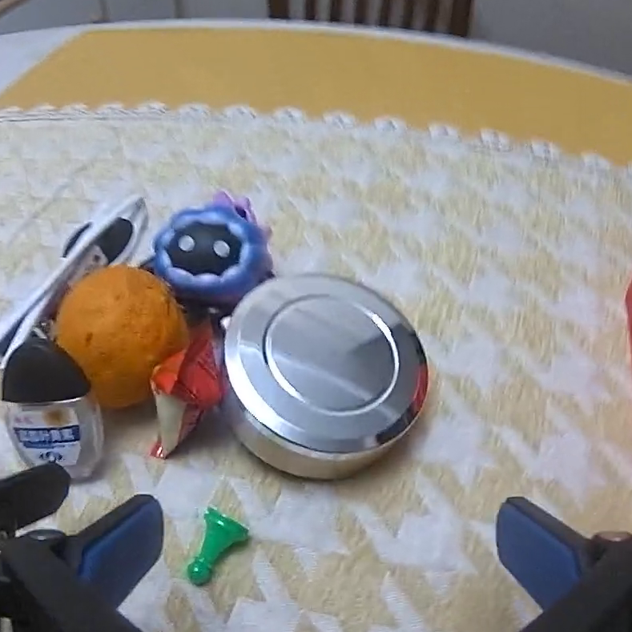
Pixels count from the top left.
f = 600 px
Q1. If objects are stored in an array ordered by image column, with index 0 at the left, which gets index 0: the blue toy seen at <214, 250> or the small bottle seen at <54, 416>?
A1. The small bottle.

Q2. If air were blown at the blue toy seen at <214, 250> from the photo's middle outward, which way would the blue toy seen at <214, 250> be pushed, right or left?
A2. Left.

